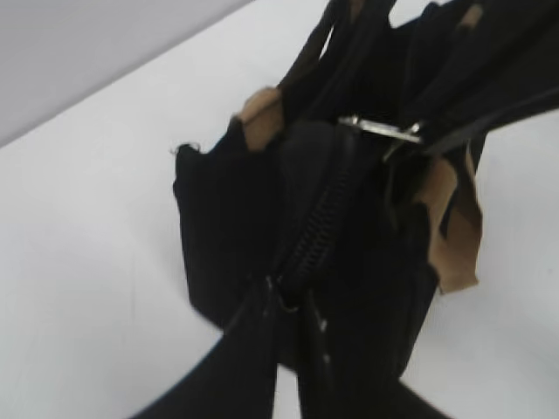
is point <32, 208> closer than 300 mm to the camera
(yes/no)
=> No.
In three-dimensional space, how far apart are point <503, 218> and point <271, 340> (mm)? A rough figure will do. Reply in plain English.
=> roughly 331 mm
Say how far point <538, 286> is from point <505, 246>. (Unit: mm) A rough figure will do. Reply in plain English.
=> Roughly 37 mm.
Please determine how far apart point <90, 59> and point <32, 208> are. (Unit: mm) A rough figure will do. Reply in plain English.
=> I'd say 164 mm.
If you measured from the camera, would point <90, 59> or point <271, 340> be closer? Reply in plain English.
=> Looks like point <271, 340>.
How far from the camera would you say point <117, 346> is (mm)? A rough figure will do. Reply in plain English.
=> Estimated at 333 mm.
